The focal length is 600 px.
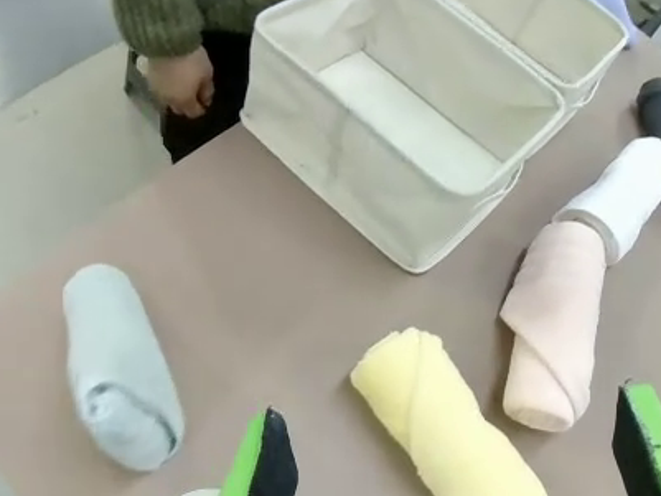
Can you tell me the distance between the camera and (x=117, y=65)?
1.798 metres

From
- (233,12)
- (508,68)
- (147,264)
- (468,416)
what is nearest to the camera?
(468,416)

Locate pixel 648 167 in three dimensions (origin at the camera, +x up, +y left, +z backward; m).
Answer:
(0.101, -0.394, -0.667)

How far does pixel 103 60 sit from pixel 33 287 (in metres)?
1.502

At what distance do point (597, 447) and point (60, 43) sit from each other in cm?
196.5

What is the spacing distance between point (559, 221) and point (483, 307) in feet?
0.408

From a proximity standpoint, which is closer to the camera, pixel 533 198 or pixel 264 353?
pixel 264 353

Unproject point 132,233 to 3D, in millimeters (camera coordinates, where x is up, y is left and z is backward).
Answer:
(14, 196, -571)

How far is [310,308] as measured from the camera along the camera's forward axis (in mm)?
571

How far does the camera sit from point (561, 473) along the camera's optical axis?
53.3cm

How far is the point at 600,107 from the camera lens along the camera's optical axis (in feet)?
2.677

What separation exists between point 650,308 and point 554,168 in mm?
218

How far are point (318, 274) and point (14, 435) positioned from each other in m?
0.328

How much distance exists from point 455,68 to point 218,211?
0.319 metres

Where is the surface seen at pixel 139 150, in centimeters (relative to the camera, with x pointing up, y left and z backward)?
(27.7, 55.4, -165.4)

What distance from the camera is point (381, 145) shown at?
51.7 cm

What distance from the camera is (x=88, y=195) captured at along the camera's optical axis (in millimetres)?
1551

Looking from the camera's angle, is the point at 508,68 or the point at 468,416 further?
the point at 508,68

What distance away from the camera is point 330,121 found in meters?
0.547

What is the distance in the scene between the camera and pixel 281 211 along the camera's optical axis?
2.019 ft

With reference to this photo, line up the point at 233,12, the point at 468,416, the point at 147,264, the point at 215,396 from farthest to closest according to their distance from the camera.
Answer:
the point at 233,12
the point at 147,264
the point at 215,396
the point at 468,416

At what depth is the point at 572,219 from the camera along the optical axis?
2.073 feet
